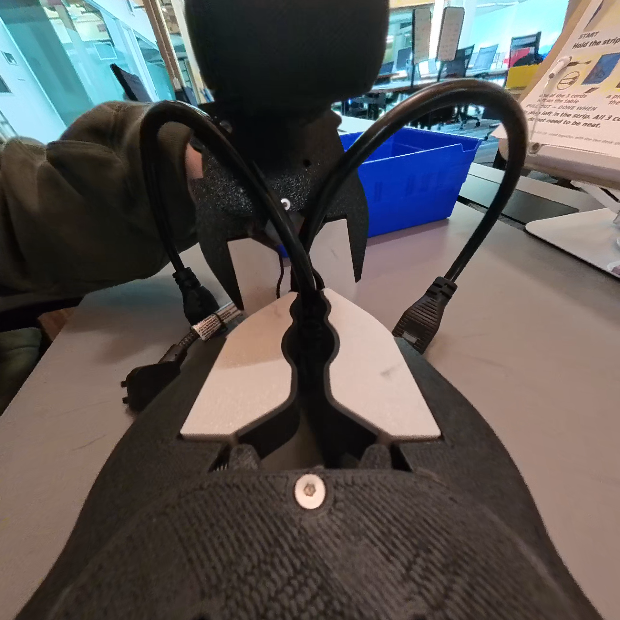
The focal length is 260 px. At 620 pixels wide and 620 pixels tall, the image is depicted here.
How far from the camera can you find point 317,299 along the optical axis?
131 mm

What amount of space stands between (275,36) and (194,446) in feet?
0.295

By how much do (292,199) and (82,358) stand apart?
264 mm

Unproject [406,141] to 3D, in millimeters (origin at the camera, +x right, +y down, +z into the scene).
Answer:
(170, -296, 458)

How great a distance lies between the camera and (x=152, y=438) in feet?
0.206

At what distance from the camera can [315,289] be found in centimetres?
12.8

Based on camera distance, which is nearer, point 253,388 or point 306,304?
point 253,388

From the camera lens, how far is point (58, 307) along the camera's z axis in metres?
0.371

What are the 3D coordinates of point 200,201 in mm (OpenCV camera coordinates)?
(-56, -55, 132)

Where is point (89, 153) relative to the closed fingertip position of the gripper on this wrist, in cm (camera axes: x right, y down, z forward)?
(-15.8, -10.4, 4.2)

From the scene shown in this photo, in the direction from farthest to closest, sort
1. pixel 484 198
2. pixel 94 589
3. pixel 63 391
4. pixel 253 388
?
pixel 484 198 > pixel 63 391 > pixel 253 388 > pixel 94 589

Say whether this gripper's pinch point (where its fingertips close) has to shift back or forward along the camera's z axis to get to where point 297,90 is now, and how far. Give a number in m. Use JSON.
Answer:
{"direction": "back", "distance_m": 0.086}

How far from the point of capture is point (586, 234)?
320mm

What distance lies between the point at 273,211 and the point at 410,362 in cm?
9.0

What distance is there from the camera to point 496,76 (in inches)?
154.11

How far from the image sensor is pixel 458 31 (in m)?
2.247

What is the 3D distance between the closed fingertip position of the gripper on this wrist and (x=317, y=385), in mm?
72

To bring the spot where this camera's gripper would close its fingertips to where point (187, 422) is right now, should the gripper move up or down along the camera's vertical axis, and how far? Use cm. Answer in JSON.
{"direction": "down", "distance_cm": 3.7}

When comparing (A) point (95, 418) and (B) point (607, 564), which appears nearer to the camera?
(B) point (607, 564)

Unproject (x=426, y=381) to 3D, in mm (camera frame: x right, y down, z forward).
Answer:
(35, 22, 78)

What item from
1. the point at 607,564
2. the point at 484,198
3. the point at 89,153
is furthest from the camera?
the point at 484,198

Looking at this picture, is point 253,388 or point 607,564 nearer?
point 253,388

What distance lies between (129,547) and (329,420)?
0.162 feet

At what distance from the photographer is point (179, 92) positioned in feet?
10.160

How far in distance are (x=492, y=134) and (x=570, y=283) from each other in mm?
187

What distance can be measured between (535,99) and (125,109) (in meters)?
0.391

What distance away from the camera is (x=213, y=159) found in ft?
0.410
